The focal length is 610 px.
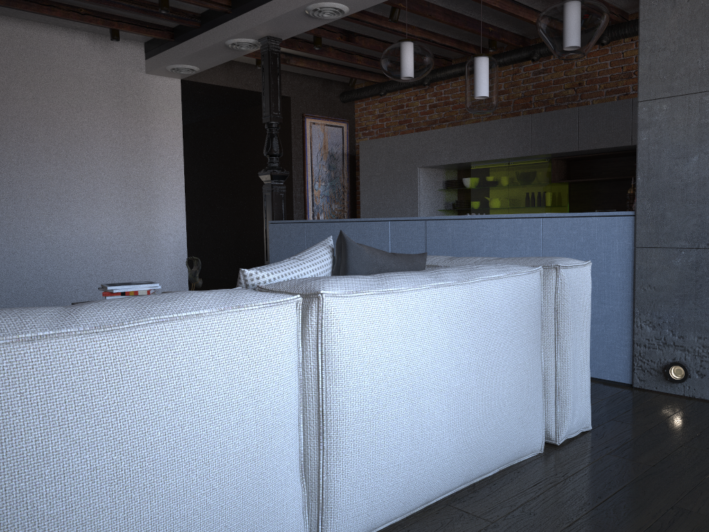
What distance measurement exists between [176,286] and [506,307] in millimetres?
5442

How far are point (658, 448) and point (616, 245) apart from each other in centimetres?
111

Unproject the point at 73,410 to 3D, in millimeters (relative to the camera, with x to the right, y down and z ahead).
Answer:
(-471, 235, 1029)

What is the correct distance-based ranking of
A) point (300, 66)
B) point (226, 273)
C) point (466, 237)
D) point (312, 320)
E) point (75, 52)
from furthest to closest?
point (226, 273)
point (300, 66)
point (75, 52)
point (466, 237)
point (312, 320)

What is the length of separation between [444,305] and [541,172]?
4781mm

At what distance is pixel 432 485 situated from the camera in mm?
1697

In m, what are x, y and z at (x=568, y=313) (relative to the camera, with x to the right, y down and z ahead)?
(0.76, 0.15, 2.18)

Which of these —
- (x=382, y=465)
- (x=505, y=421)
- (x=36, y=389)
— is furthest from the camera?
(x=505, y=421)

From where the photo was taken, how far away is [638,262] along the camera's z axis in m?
2.87

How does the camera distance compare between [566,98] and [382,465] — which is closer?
[382,465]

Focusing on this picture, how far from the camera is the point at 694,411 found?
2.56m

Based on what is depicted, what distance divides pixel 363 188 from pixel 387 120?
1190 millimetres

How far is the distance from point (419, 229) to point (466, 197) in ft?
11.7

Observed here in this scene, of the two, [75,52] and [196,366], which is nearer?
[196,366]

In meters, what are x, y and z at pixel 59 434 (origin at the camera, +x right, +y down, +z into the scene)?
(-0.48, 0.27, 1.01)

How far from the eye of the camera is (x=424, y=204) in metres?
6.91

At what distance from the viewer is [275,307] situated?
1.35m

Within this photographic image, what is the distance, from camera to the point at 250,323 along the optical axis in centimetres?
130

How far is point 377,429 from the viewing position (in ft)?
4.98

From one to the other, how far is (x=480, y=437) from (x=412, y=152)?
5.38 metres

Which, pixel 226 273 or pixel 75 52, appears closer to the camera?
pixel 75 52

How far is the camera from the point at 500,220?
3417mm

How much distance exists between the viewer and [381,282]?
5.41ft
